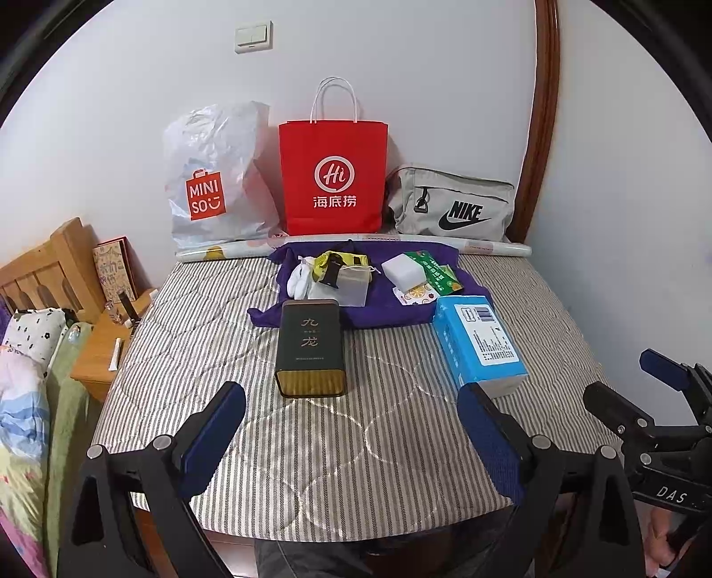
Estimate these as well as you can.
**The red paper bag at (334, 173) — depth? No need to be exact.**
0.53 m.

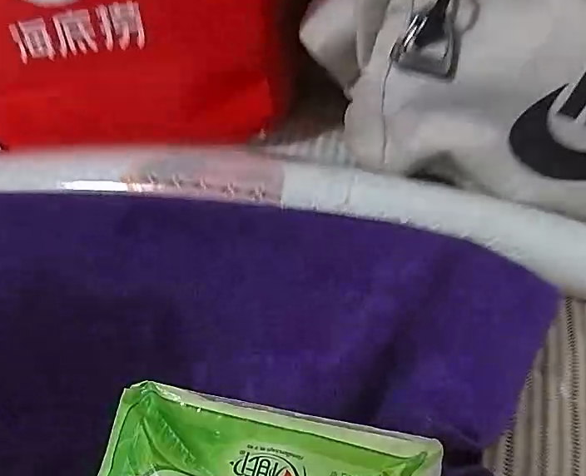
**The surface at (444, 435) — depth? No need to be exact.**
0.15 m.

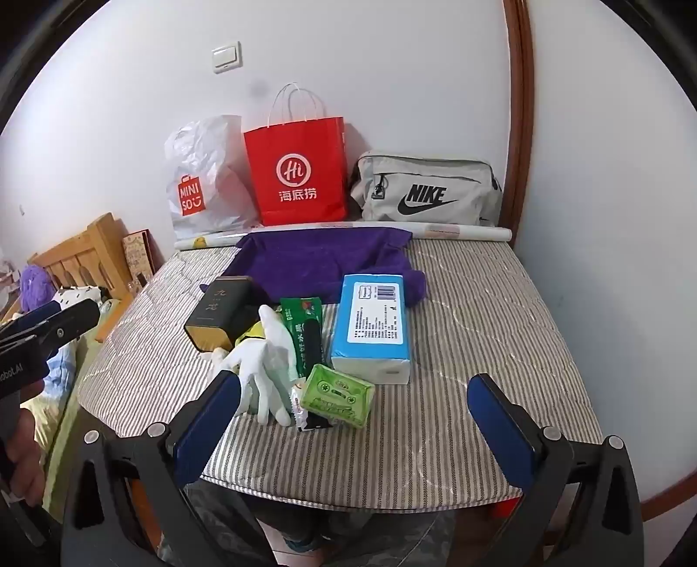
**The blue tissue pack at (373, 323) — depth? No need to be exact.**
0.32 m.

